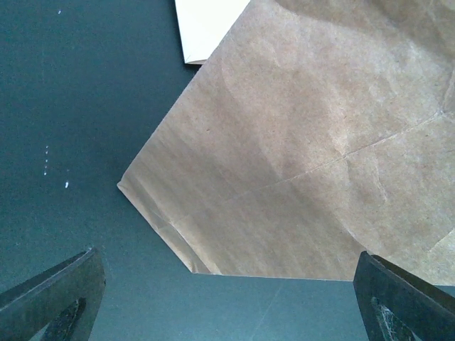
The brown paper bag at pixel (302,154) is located 2 inches from the end effector's fingertips.
